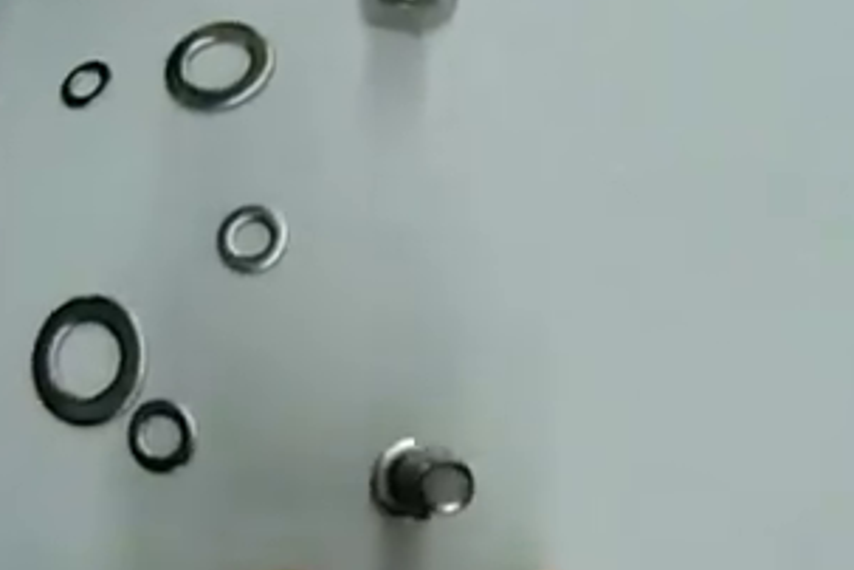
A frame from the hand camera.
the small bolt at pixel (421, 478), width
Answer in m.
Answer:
0.018 m
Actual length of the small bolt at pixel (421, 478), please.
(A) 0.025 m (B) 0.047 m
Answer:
(A)
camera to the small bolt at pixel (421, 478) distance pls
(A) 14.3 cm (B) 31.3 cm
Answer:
(A)
